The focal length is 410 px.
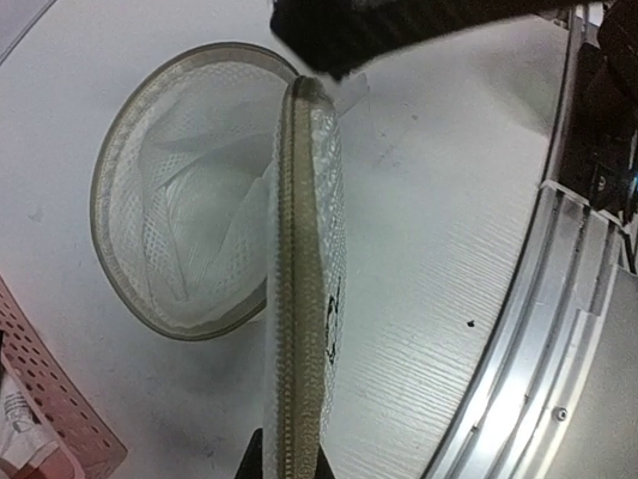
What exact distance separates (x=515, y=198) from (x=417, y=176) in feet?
0.293

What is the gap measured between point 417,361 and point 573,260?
6.15 inches

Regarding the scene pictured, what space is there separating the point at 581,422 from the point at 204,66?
14.51 inches

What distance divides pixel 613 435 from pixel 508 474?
4.03 inches

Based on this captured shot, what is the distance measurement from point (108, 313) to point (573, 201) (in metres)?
0.415

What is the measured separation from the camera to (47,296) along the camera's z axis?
0.322 meters

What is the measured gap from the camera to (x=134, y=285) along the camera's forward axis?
9.06 inches

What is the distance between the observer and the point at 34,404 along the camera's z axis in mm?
214

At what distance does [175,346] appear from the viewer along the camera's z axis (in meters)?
0.304

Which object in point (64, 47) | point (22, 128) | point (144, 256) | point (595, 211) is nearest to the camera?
point (144, 256)

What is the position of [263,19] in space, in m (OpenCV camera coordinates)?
(-0.058, -0.242, 0.404)

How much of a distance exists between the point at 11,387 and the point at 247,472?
0.930 ft

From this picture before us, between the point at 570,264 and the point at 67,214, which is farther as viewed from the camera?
the point at 67,214

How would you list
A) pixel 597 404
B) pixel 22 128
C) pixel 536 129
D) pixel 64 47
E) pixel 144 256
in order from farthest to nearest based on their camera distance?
pixel 64 47 → pixel 22 128 → pixel 536 129 → pixel 597 404 → pixel 144 256

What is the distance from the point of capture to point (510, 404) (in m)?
0.267

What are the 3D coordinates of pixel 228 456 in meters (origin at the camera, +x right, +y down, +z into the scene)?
(-0.067, 0.166, 0.276)

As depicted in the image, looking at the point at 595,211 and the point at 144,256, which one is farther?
the point at 595,211

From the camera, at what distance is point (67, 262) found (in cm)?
33.2

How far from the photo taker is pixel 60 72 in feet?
1.350

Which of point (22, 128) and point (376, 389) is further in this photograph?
point (22, 128)

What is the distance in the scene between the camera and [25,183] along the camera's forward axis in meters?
0.363

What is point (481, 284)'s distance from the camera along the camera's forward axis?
1.004 ft

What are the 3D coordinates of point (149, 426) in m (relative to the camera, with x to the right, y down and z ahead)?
(-0.134, 0.151, 0.285)
